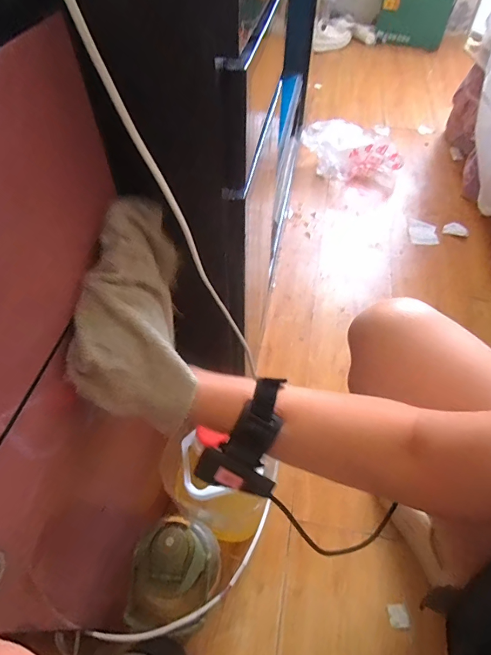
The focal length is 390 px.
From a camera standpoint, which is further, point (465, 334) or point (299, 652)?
point (299, 652)

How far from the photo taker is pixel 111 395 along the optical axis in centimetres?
32.7

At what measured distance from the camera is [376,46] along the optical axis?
73.48 inches

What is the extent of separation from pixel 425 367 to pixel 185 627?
1.416 feet

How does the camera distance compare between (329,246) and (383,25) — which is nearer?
(329,246)

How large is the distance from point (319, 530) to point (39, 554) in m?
0.458

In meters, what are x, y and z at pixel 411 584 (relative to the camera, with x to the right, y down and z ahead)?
(0.275, 0.426, 0.644)

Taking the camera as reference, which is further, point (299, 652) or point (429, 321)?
point (299, 652)

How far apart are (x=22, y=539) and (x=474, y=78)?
5.432 feet

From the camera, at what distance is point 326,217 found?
3.955 feet

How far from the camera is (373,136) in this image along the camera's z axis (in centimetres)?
119.4

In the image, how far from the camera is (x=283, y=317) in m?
0.984

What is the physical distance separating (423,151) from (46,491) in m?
1.538

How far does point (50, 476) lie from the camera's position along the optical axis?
556mm

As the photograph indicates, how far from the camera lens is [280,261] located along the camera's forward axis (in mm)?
1087

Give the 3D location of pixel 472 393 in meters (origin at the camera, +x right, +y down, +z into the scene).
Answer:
(0.251, 0.072, 0.428)

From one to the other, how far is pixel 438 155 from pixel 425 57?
2.521ft

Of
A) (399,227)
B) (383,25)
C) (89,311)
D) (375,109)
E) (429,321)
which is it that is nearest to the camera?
(89,311)

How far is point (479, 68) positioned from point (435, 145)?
0.268m

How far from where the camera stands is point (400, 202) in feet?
4.033

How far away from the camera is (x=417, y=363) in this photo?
0.444m

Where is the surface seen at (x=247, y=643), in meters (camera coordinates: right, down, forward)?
(0.003, 0.483, 0.593)

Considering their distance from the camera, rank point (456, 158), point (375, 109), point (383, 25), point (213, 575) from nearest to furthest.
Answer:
1. point (213, 575)
2. point (456, 158)
3. point (375, 109)
4. point (383, 25)
